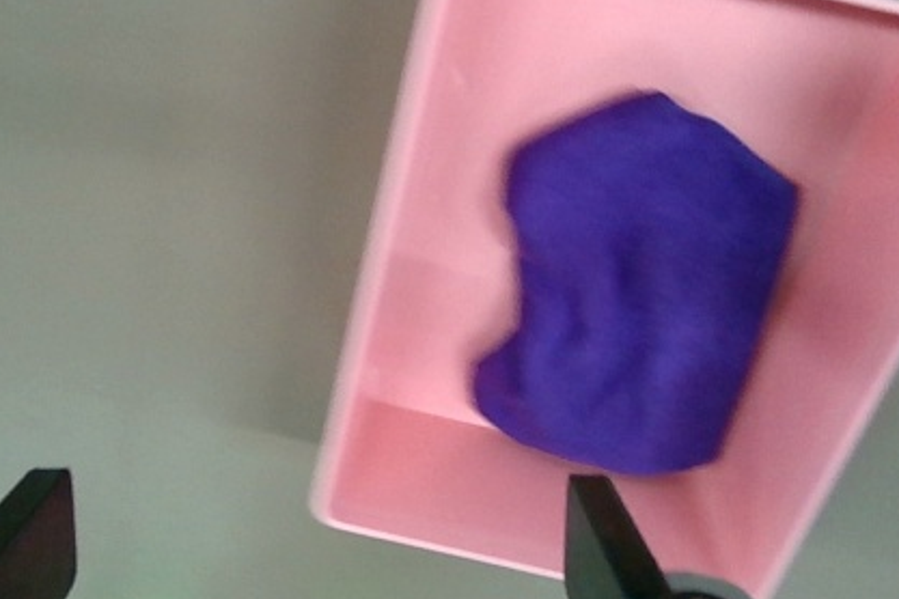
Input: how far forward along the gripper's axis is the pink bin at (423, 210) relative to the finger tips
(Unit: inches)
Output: Approx. 12 inches.
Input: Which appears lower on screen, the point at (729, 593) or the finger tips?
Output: The point at (729, 593).
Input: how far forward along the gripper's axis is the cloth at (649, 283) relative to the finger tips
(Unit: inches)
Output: Approx. 11 inches.
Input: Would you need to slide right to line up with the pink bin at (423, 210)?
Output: Yes.
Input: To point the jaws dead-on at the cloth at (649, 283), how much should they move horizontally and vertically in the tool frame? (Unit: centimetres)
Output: 16 centimetres to the right and 3 centimetres down.
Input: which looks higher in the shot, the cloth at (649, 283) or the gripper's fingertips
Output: The cloth at (649, 283).
